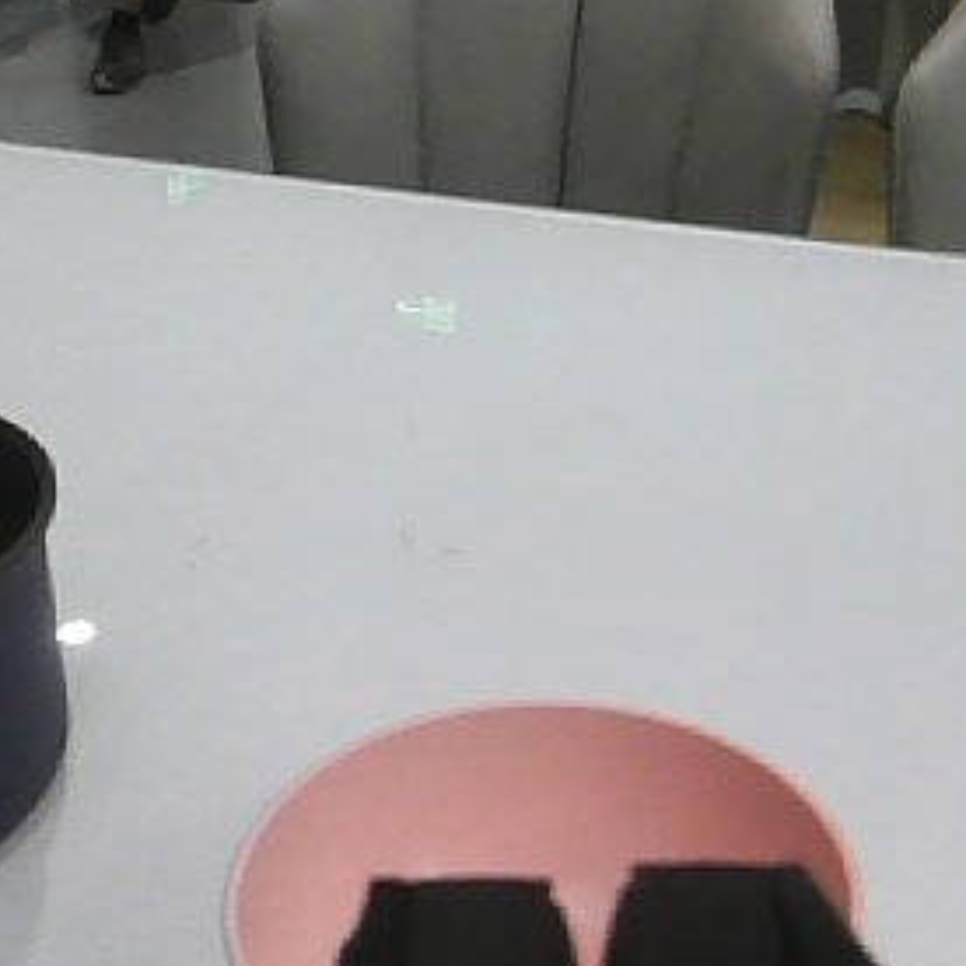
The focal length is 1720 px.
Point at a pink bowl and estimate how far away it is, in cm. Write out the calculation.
Pixel: (572, 796)
Endpoints: (228, 905), (814, 802)
Apparent size = √((814 − 228)² + (905 − 802)²) = 595 px
Real size ≈ 13.5 cm
Distance from the camera = focal length × real size / apparent size = 1720 × 13.5 / 595 = 39.0 cm
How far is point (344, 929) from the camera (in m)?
0.388
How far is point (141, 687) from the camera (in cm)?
53.7
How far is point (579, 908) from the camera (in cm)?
42.8
